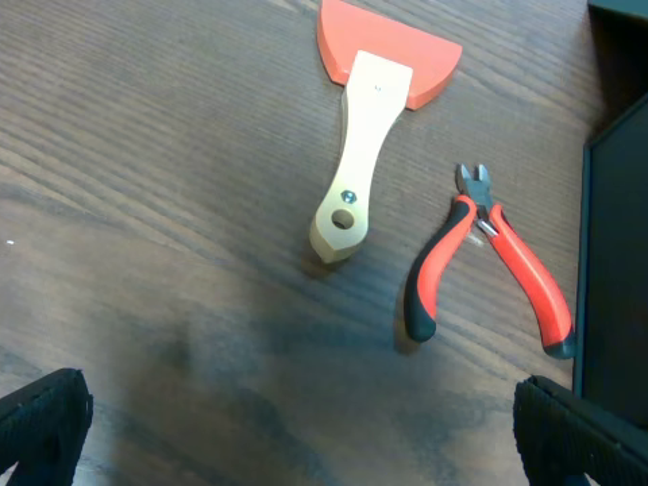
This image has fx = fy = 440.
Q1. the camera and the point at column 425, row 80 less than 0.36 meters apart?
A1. yes

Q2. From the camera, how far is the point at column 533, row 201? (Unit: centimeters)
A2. 25.2 centimeters or so.

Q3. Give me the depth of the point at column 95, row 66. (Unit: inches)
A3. It's about 8.9 inches away.

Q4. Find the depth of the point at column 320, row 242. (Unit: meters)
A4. I'd estimate 0.196 meters.

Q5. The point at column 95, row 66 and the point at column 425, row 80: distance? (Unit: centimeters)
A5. ~18.3 centimeters

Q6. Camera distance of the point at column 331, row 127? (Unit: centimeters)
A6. About 24.2 centimeters.

